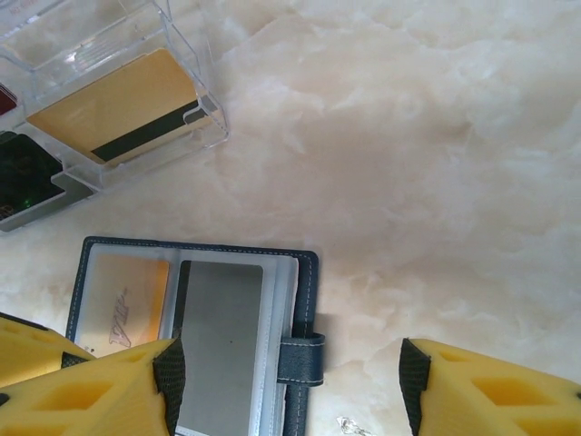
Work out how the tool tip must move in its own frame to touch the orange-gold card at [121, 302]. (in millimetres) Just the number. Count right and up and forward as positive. -100, -61, 99
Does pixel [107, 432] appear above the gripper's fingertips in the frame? no
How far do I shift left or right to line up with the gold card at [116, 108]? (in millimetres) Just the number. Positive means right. -99
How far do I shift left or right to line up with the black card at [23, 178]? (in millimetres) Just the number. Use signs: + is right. -171
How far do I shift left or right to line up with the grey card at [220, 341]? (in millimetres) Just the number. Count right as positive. -37
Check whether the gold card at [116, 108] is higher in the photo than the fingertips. yes
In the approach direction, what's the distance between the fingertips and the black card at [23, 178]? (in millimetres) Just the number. 147
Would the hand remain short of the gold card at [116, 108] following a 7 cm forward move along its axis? yes
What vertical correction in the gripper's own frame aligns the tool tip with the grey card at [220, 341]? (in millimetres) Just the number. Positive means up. -63
